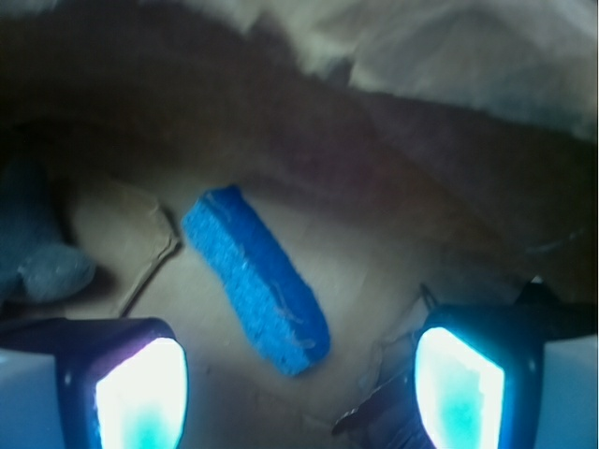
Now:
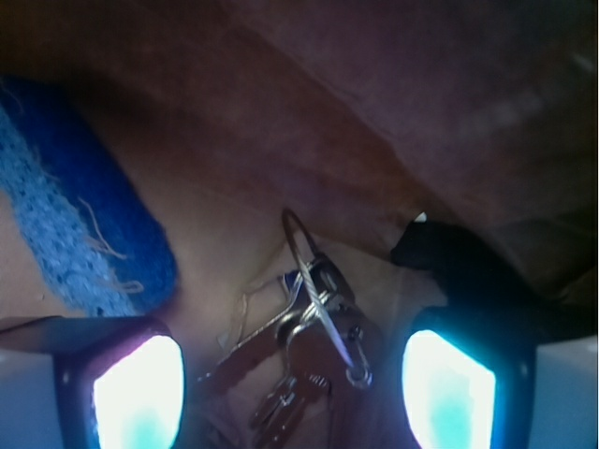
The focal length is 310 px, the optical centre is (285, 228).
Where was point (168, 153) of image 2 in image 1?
[315, 231]
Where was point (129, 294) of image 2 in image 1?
[305, 349]
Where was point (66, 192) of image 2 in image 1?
[261, 275]
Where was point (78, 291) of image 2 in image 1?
[268, 345]
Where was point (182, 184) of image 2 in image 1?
[326, 255]
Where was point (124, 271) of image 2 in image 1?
[301, 332]
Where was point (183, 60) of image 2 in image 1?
[329, 163]
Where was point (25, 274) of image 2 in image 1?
[216, 326]
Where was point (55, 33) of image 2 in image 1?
[233, 148]
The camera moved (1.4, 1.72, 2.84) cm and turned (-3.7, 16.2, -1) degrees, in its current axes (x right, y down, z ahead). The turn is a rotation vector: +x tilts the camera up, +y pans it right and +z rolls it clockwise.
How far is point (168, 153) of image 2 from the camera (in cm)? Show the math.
Same point in image 1: (315, 231)
Lens distortion: small
With the camera's turn undone = (315, 231) rotated by (3.7, -16.2, 1) degrees = (227, 210)
Disparity in x = 227 - 168 = 59 px
Pixels from centre = 227 - 285 = -58 px
Depth = (focal length × move right - pixels from centre × move ahead) / disparity = (310 × 1.4 - (-58) × 2.84) / 59 = (434 - (-164.72)) / 59 = 598.72 / 59 = 10.1 cm
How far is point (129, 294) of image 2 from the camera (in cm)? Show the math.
Same point in image 1: (305, 349)
Lens distortion: small
With the camera's turn undone = (305, 349) rotated by (3.7, -16.2, 1) degrees = (215, 328)
Disparity in x = 215 - 129 = 86 px
Pixels from centre = 215 - 285 = -70 px
Depth = (focal length × move right - pixels from centre × move ahead) / disparity = (310 × 1.4 - (-70) × 2.84) / 86 = (434 - (-198.8)) / 86 = 632.8 / 86 = 7.4 cm
